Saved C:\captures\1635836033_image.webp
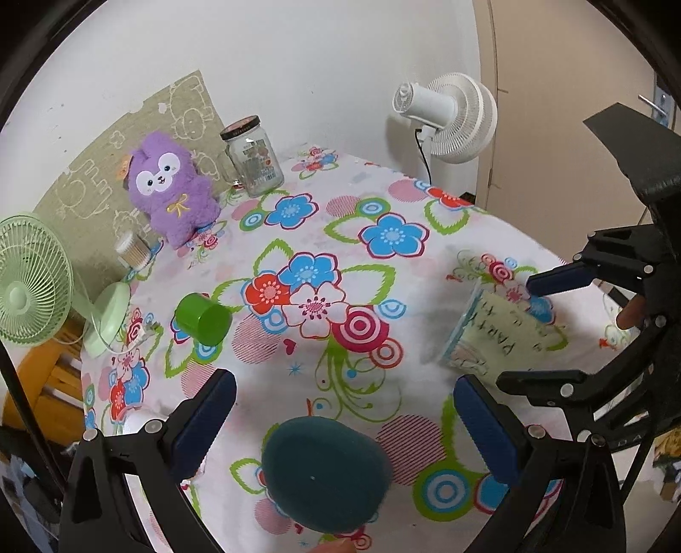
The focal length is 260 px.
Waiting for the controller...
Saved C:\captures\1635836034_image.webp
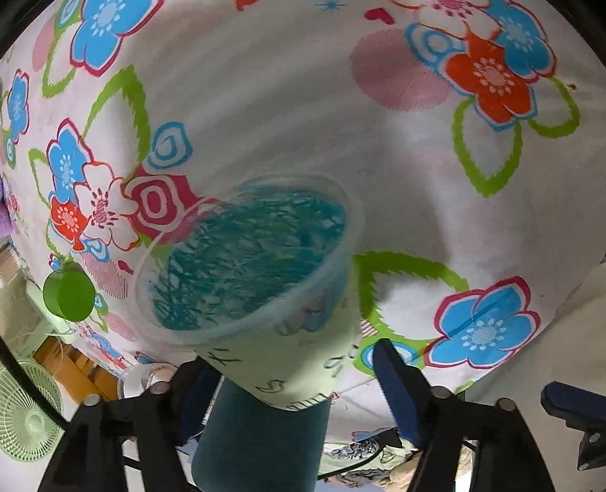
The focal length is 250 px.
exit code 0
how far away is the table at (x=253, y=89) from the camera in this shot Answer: 81 mm
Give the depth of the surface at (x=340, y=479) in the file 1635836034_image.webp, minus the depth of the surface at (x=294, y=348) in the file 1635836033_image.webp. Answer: 667 mm
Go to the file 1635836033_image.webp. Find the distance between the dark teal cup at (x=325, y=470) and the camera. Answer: 95 mm
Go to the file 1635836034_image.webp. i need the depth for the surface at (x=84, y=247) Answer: 155 mm
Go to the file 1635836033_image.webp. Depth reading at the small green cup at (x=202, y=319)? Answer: 247 mm
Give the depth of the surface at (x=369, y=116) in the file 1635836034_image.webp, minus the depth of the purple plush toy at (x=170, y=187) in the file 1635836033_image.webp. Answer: -270 mm
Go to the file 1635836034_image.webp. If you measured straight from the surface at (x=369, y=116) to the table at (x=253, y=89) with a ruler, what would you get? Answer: 44 mm
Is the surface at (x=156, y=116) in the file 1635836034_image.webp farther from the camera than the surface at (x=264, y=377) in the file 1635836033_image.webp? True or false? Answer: false
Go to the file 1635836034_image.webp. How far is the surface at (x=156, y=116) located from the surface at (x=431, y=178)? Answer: 121 mm
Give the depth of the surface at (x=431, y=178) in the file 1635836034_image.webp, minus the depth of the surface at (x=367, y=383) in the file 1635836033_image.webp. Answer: -133 mm
